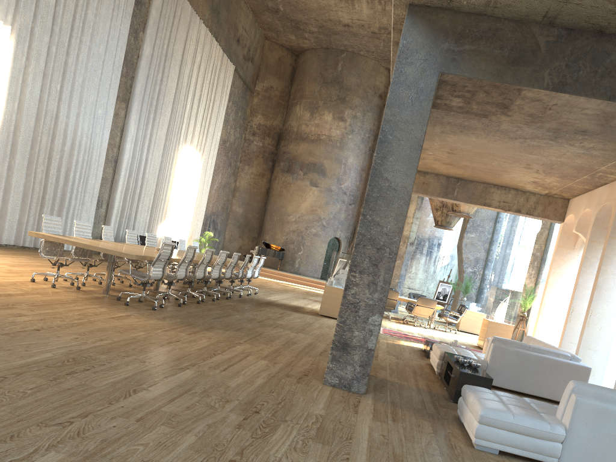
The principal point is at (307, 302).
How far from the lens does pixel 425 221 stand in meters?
25.8

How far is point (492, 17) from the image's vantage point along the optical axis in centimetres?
503

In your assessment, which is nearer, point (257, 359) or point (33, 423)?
point (33, 423)

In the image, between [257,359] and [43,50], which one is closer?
[257,359]

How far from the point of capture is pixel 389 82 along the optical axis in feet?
90.5

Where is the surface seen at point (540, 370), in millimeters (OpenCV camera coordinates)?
(3236, 943, 7359)

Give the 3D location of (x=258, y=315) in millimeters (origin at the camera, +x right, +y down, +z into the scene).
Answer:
(-914, 243, 9853)

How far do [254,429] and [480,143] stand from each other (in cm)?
754

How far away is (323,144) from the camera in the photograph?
86.2ft

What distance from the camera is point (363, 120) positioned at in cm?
2664

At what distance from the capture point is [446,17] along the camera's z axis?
5098 mm

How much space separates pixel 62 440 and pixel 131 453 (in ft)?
1.22

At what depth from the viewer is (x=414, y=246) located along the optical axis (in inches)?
1019

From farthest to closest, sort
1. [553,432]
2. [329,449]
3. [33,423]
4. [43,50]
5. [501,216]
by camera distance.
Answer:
[501,216] → [43,50] → [553,432] → [329,449] → [33,423]

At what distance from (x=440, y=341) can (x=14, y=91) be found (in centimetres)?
1012

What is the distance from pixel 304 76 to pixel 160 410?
86.2 ft

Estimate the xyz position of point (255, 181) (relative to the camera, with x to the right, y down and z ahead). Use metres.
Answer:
(-2.73, -6.33, 27.75)

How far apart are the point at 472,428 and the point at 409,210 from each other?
49.9ft

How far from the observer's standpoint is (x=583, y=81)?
195 inches

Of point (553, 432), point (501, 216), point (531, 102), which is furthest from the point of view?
point (501, 216)

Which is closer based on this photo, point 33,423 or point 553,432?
point 33,423

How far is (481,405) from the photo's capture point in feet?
14.4

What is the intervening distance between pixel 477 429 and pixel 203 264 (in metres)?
6.58
